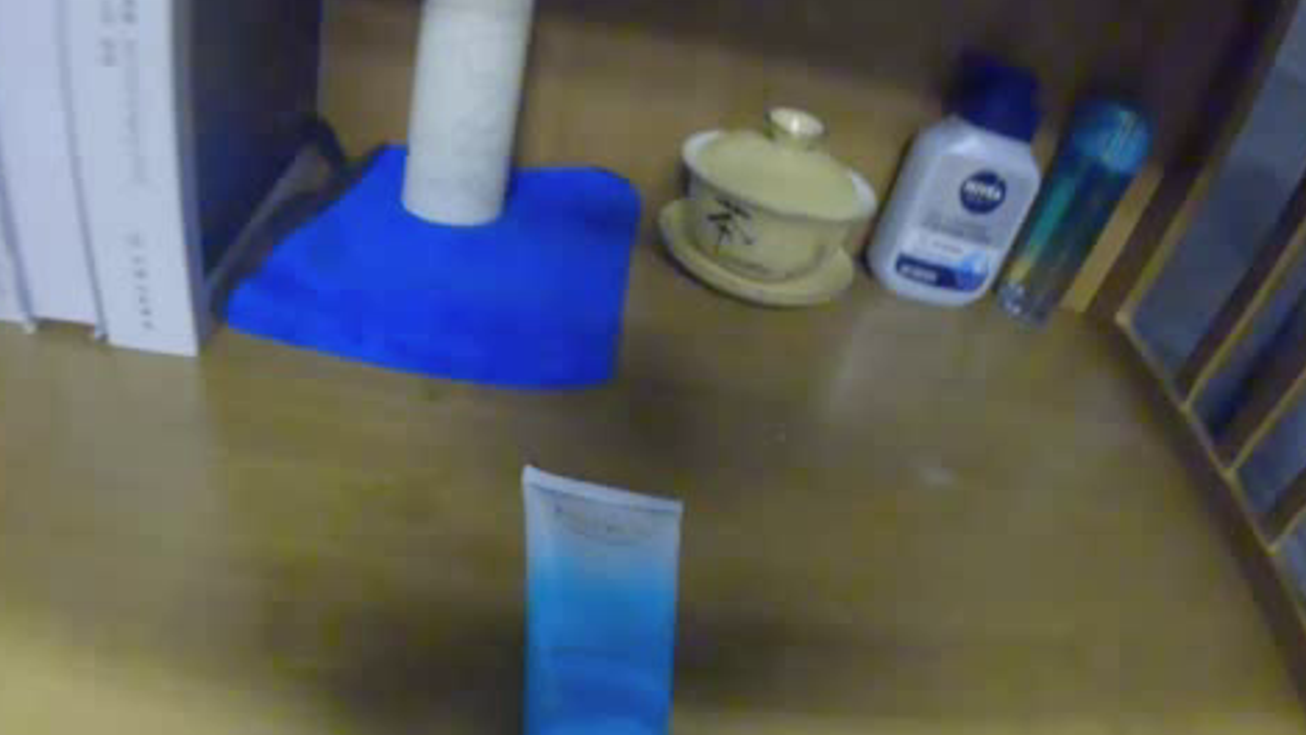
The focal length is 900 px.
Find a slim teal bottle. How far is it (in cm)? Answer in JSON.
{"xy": [1076, 201], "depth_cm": 37.8}
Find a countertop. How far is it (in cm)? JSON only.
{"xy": [93, 613], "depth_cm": 21.5}
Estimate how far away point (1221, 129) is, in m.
0.33
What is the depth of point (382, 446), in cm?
28.1
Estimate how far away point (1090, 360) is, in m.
0.41
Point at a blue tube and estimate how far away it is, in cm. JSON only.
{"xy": [597, 661], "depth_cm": 20.4}
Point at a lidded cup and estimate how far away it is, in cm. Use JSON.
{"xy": [769, 201], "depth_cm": 33.4}
